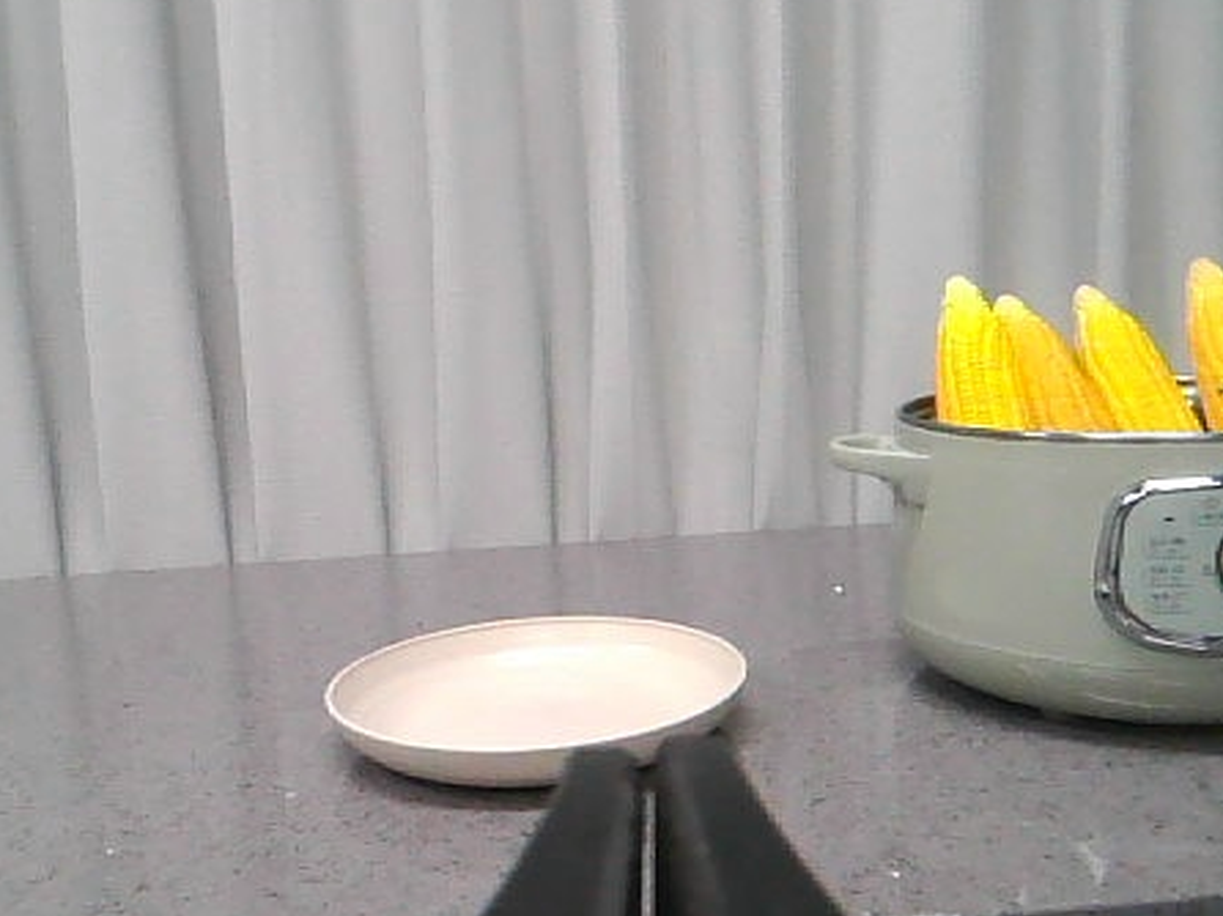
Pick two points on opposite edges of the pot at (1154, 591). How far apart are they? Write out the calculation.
True size ≈ 12.4 cm
Edge pixels: (1148, 433), (1160, 723)
Size in pixels = √((1160 − 1148)² + (723 − 433)²) = 290 px
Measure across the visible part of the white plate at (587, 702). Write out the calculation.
True size ≈ 18.7 cm
Edge pixels: (324, 702), (733, 702)
Size in pixels = 733 − 324 = 409 px
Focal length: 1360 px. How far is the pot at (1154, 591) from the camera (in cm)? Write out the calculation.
Depth = focal length × true size ÷ size in pixels = 1360 × 12.4 ÷ 290 = 58.2 cm
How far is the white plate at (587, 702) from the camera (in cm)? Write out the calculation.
Depth = focal length × true size ÷ size in pixels = 1360 × 18.7 ÷ 409 = 62.2 cm
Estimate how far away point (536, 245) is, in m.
1.046
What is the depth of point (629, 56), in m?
1.005
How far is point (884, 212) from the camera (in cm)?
105.1
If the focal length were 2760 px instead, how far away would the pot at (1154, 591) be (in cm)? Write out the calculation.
Depth = focal length × true size ÷ size in pixels = 2760 × 12.4 ÷ 290 = 118.0 cm
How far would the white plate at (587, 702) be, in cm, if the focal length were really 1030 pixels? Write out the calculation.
Depth = focal length × true size ÷ size in pixels = 1030 × 18.7 ÷ 409 = 47.1 cm
